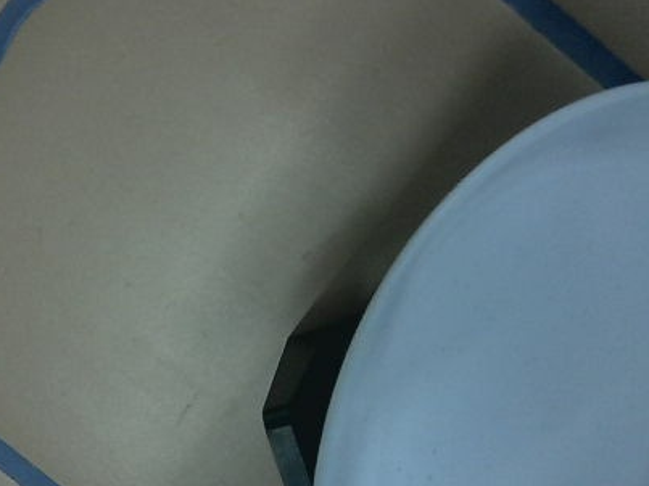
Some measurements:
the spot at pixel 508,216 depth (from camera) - 0.187 m
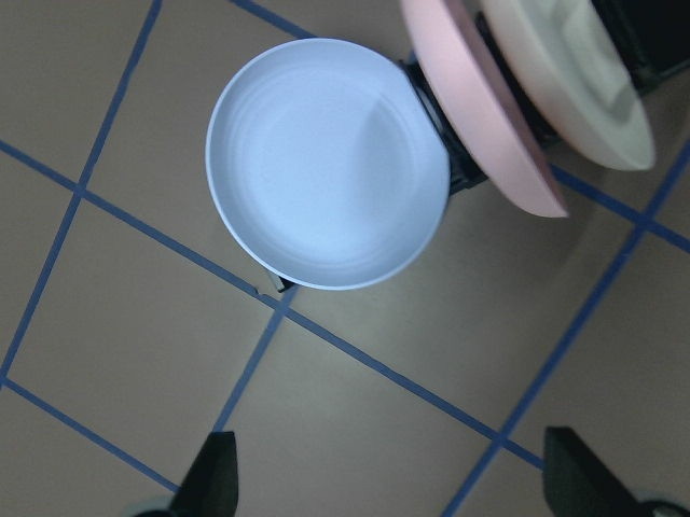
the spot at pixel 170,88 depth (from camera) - 0.472 m
